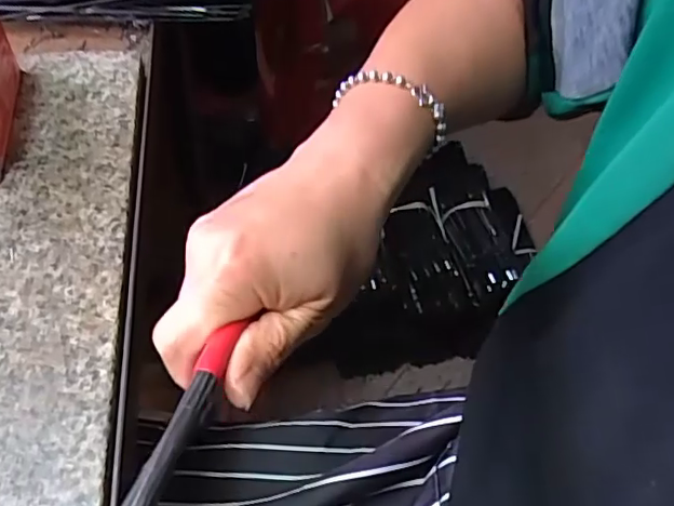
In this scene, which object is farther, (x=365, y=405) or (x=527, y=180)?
(x=527, y=180)

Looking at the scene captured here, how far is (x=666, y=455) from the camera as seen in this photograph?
220 millimetres

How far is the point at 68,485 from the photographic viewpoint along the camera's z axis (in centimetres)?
27.7

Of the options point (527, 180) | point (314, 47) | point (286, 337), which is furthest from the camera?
point (527, 180)

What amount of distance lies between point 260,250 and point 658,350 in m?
0.147

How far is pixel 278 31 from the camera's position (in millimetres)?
1154

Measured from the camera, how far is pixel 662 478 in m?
0.219

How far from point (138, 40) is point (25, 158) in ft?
0.522

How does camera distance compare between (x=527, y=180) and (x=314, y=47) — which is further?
(x=527, y=180)

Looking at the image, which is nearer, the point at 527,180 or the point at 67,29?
the point at 67,29

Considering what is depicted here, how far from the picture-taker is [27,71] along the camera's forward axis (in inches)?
16.68

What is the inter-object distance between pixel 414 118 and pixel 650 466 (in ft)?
0.541

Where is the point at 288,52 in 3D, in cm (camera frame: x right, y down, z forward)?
(-10.1, -40.2, 123.3)

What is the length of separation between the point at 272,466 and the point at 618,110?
30.8cm

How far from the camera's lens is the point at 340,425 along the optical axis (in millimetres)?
463

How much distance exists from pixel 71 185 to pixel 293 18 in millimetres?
863

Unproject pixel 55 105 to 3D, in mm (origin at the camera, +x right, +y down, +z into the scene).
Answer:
(-196, -102, 407)

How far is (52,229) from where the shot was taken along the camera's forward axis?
35.3 centimetres

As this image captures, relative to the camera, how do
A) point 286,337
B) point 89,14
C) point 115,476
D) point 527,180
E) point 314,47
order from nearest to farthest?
point 286,337 < point 115,476 < point 89,14 < point 314,47 < point 527,180

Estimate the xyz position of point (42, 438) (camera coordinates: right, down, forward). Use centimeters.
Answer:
(-14.6, 9.2, 28.8)

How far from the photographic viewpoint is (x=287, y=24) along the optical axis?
3.752 ft

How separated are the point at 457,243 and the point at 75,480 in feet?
2.945

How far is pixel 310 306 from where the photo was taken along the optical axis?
23.7 cm
